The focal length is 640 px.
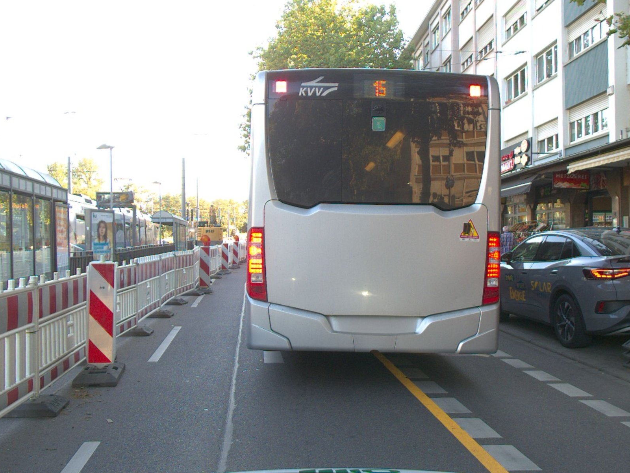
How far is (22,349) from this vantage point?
5128 millimetres

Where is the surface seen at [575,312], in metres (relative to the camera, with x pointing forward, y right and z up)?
(8.73, 3.58, -0.99)

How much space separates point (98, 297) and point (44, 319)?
1085mm

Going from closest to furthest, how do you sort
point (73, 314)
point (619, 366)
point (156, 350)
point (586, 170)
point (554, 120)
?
1. point (73, 314)
2. point (619, 366)
3. point (156, 350)
4. point (586, 170)
5. point (554, 120)

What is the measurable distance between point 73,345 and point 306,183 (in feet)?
9.46

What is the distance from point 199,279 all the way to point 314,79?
37.5 feet

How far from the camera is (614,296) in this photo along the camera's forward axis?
816 cm

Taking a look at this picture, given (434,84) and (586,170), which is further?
(586,170)

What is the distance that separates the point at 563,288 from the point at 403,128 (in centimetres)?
445

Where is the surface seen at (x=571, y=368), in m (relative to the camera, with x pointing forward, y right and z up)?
(7.68, 3.09, -1.51)

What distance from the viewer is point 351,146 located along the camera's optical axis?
6.08 metres

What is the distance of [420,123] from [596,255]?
3.89 metres

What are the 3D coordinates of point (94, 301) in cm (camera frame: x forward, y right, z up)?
(670, -232, -65)

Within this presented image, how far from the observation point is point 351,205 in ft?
19.9

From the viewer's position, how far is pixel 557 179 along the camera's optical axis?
20328mm

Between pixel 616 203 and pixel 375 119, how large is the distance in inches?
635

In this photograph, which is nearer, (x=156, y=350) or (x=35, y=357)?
(x=35, y=357)

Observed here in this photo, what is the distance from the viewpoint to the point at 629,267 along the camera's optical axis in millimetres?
8166

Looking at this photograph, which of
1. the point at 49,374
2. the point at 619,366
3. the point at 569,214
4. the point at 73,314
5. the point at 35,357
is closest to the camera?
the point at 35,357

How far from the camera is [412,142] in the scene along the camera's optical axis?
6.07 metres

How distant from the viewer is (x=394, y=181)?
20.0 ft

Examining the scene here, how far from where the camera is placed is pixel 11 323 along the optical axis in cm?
496

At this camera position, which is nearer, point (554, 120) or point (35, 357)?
point (35, 357)
